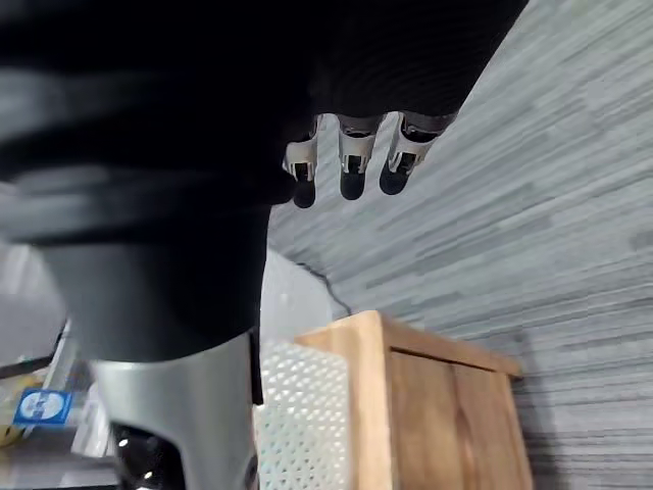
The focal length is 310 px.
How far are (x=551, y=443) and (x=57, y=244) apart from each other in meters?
0.720

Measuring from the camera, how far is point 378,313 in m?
0.318

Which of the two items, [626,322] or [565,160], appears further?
[565,160]

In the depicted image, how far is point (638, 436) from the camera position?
44.0cm

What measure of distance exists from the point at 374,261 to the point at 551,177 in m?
0.523

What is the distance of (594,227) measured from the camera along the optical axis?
1.908ft

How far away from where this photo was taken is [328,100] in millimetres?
71

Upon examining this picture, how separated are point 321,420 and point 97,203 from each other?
0.893 ft

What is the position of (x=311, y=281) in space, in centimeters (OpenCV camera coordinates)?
(-2.0, 7.8, 95.9)

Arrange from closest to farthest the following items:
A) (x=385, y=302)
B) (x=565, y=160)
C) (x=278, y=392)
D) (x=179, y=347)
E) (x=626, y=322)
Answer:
(x=179, y=347) < (x=278, y=392) < (x=626, y=322) < (x=565, y=160) < (x=385, y=302)

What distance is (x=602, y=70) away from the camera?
665mm

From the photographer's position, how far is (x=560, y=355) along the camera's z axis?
55.3 cm

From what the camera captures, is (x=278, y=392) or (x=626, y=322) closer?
(x=278, y=392)

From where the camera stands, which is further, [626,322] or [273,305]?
[273,305]

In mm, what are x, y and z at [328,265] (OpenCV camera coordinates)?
(40, 39, 1239)

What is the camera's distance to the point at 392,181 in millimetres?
151

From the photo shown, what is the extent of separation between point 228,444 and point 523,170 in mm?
872

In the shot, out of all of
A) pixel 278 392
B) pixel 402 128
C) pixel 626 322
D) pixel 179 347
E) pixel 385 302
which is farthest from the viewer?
pixel 385 302

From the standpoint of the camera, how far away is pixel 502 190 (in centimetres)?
75.8

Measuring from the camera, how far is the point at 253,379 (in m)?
0.074

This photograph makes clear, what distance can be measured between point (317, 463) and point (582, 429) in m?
0.506

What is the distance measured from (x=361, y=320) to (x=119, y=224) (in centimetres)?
29.8

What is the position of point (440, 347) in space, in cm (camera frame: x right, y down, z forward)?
(15.3, 11.4, 38.6)
